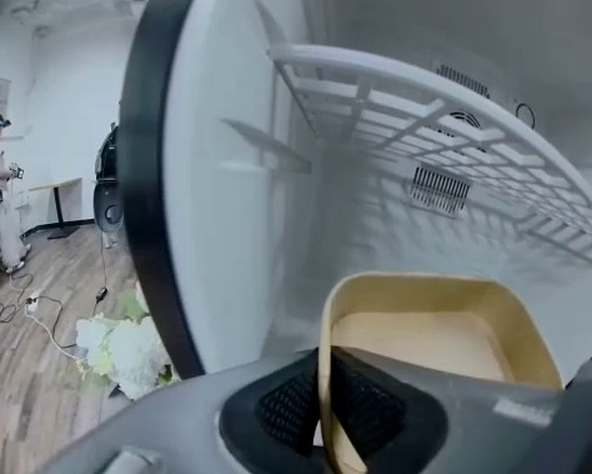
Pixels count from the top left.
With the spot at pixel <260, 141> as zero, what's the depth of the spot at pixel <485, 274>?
About 14.9cm.
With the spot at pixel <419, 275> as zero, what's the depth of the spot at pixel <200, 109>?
About -7.5cm.
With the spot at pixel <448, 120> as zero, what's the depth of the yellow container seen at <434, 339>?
About 4.2cm.
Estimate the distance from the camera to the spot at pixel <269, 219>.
About 10.2cm.
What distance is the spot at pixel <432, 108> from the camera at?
About 6.3cm.
